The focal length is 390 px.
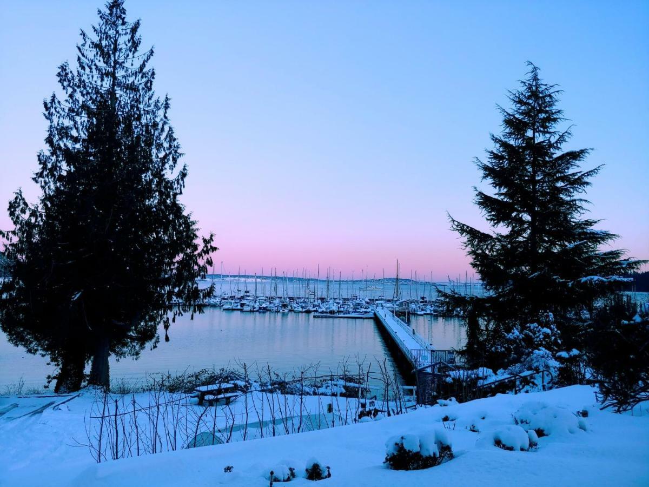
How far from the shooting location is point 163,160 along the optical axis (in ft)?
44.9

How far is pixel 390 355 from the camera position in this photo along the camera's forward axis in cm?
3106

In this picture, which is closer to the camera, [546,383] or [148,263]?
[546,383]

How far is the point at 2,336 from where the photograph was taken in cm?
3547

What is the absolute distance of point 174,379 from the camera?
45.6 ft

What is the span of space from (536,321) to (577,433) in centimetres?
834

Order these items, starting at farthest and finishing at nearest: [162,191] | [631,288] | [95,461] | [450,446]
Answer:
1. [162,191]
2. [631,288]
3. [95,461]
4. [450,446]

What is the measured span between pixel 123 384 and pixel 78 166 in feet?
23.4

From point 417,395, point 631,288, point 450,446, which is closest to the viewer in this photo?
point 450,446

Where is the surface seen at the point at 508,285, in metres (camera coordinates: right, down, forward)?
(5.88, 1.36, 12.64)

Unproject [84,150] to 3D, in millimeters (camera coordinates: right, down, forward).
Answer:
(-7690, -2991, 12648)

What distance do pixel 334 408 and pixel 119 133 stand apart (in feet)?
36.3

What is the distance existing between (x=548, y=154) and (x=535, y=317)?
5.46 meters

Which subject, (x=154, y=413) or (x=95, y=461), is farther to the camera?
(x=154, y=413)

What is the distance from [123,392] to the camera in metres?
11.6

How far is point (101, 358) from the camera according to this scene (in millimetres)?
12805

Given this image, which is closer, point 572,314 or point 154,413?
point 154,413

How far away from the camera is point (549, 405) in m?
4.39

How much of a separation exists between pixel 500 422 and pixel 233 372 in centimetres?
990

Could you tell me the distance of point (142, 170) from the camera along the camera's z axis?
1286 cm

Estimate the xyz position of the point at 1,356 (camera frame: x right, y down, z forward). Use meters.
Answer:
(-21.00, 7.38, 25.69)

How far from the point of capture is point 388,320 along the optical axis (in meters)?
44.2

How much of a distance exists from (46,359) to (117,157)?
72.0ft
